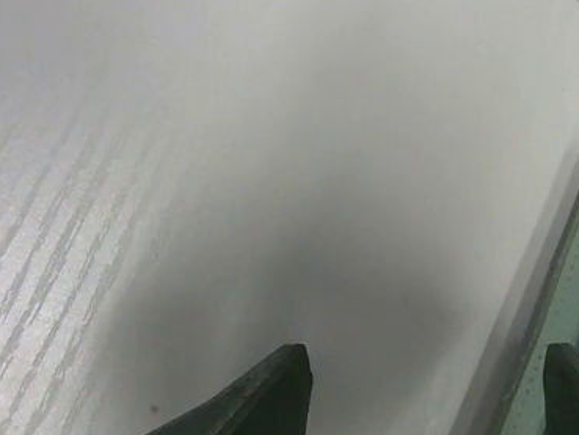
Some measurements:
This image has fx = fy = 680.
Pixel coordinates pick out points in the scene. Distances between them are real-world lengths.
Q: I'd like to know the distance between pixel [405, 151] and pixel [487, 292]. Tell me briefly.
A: Pixel [405, 151] and pixel [487, 292] are 40 mm apart.
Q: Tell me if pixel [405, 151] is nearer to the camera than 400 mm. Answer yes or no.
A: Yes
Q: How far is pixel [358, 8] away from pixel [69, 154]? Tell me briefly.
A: distance from pixel [358, 8] to pixel [69, 154] is roughly 71 mm
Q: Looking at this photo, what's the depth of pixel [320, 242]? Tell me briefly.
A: The image puts pixel [320, 242] at a depth of 155 mm.
